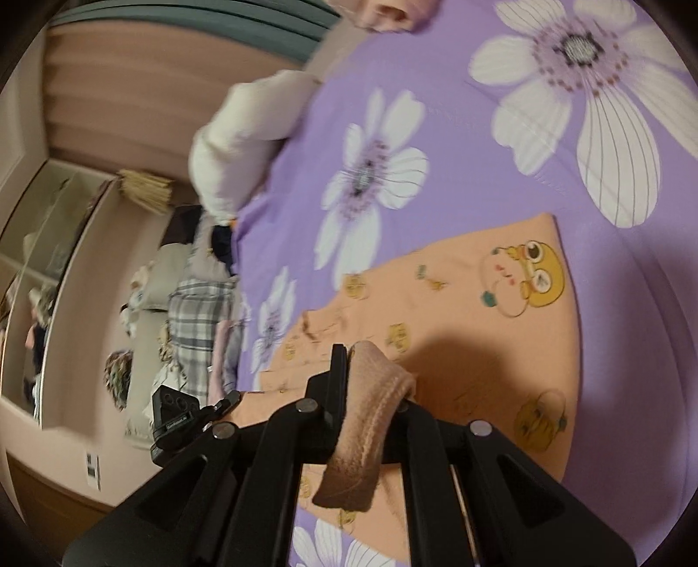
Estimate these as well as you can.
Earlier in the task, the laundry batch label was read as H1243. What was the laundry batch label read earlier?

H1243

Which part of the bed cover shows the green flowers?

The large flowers on the bed cover are white, not green.

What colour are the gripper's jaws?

The gripper's jaws are black.

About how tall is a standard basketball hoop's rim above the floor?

A standard basketball rim is about 3.05 metres (10 feet) above the floor.

Estimate how far from the lens the spot at (126, 324) is. [centimetres] Digits only.

115.7

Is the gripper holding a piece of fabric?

Yes, a piece of fabric is held between its jaws.

Estimate how far from the lens the plaid cloth located at (201, 314) is. [centimetres] Digits only.

96.1

